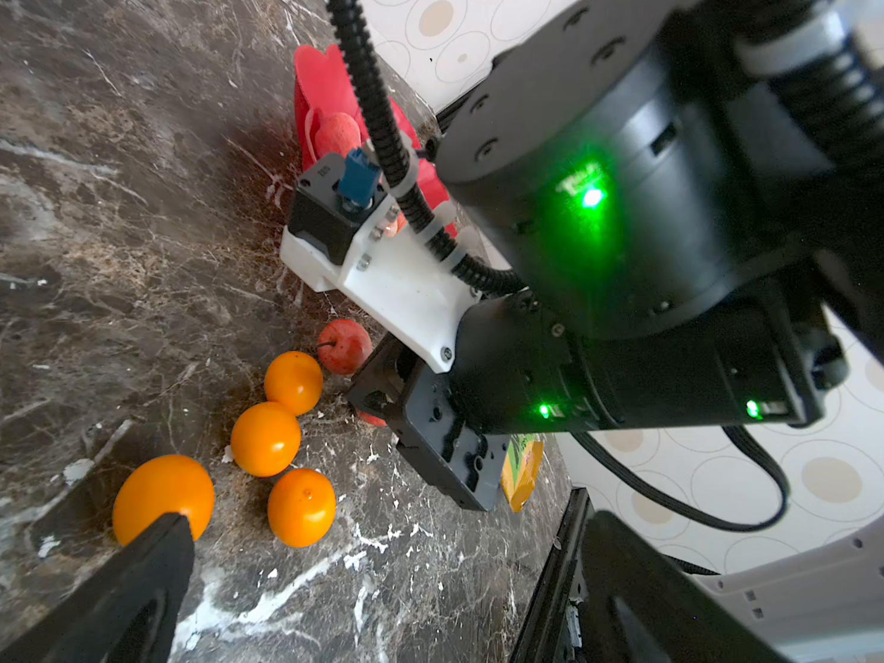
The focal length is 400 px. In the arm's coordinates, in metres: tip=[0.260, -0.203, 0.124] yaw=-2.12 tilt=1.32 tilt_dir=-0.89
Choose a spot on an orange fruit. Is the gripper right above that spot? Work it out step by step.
Orange fruit: at (169, 482)
Spot straight below the gripper: (138, 576)
Error right in the image ≈ -0.011 m, after correcting for the viewing angle (in raw pixels, the point is right of the landing spot)
Error up in the image ≈ 0.024 m
Image right, in the arm's axes = (cos(yaw), sin(yaw)) = (cos(-2.12), sin(-2.12)) = (-0.522, -0.853)
Image up, in the arm's axes = (-sin(yaw), cos(yaw)) = (0.853, -0.522)
Move = error right × image right + error up × image up = -0.011 × (-0.522, -0.853) + 0.024 × (0.853, -0.522) = (0.026, -0.003) m
Goal = tip + move = (0.260, -0.203) + (0.026, -0.003) = (0.286, -0.206) m
Distance to move = √(0.026² + (-0.003)²) = 0.026 m
Lined up (within 0.02 m)? 0.026 ≥ 0.02, so no
